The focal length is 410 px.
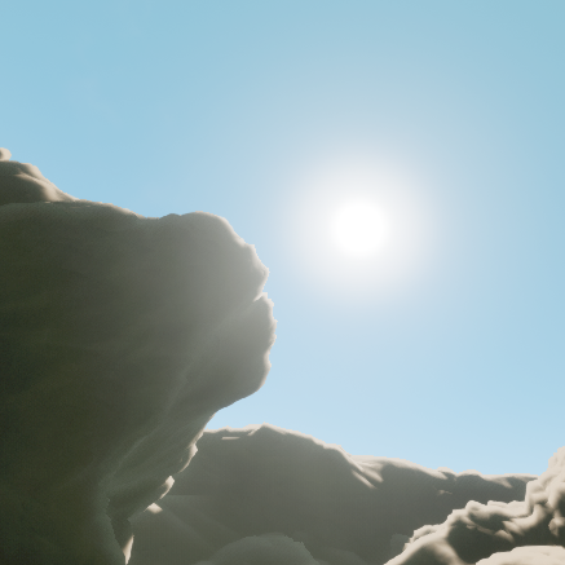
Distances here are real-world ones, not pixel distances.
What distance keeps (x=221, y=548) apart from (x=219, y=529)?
153 inches

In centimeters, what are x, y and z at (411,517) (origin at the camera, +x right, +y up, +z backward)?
(1595, -2848, -5201)

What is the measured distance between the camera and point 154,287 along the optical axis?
59.4 ft

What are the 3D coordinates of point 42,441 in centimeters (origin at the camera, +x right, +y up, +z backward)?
(-803, -527, -1483)

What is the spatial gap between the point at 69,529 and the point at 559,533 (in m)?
29.5

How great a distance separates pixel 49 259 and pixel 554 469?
3844 cm

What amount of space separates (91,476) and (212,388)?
28.4 ft

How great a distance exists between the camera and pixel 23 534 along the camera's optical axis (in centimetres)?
1262

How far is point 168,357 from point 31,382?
4917 mm

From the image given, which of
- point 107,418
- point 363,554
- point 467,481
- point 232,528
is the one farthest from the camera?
point 467,481

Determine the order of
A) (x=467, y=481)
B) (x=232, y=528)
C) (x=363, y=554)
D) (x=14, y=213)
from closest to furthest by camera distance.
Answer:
(x=14, y=213)
(x=232, y=528)
(x=363, y=554)
(x=467, y=481)

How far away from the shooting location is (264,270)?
28.1 metres

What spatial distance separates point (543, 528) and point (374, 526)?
2664cm

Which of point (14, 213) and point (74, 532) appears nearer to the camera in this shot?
point (74, 532)

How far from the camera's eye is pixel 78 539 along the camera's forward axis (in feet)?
44.6

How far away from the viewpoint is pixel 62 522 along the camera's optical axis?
13.7m

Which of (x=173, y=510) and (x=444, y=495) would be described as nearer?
(x=173, y=510)

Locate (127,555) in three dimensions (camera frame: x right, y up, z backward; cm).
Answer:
(-954, -1682, -2768)

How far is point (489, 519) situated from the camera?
1266 inches

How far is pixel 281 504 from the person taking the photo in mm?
50273

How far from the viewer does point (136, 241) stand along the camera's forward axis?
20.2 metres

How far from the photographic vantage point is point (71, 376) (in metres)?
16.2
